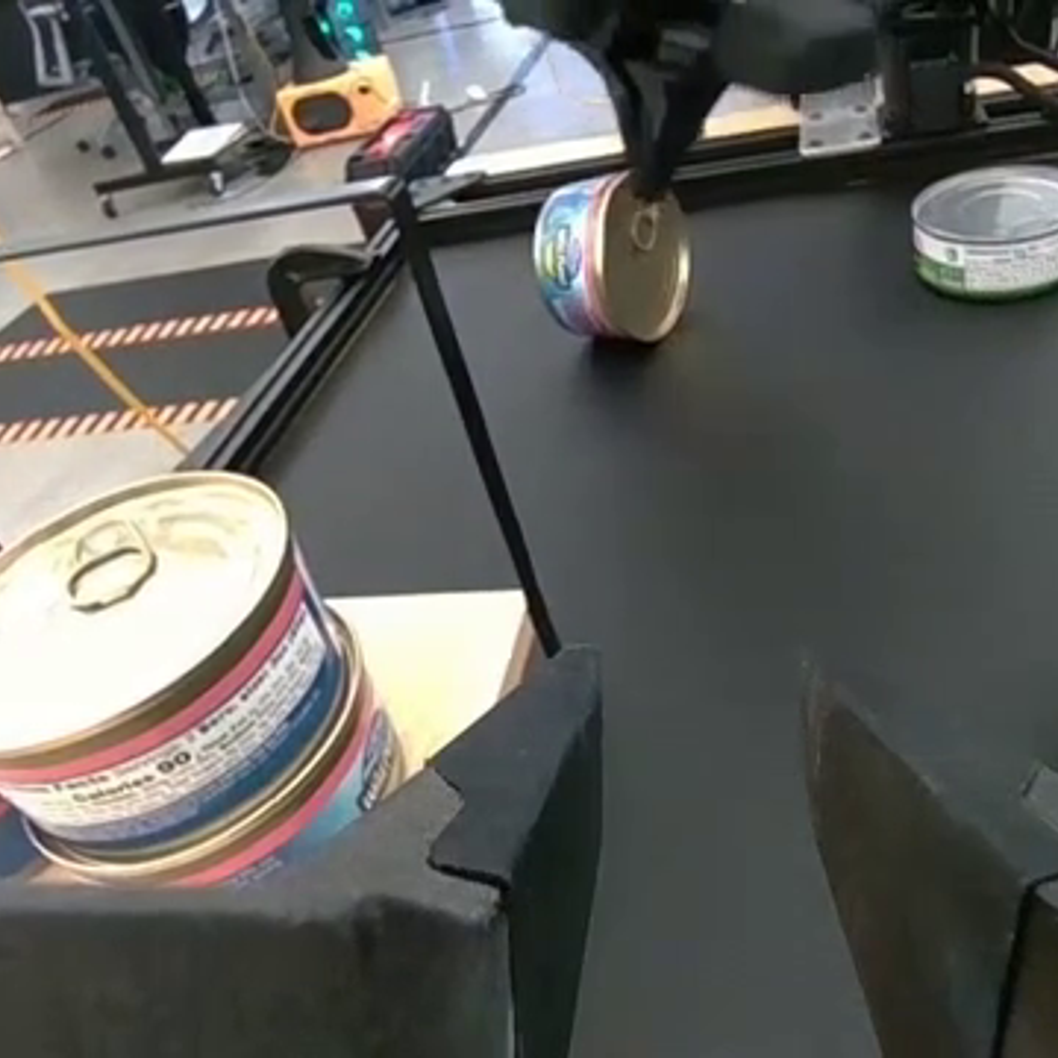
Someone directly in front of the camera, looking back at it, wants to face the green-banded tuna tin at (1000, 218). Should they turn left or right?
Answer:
left
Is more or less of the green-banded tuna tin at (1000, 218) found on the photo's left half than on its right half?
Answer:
less
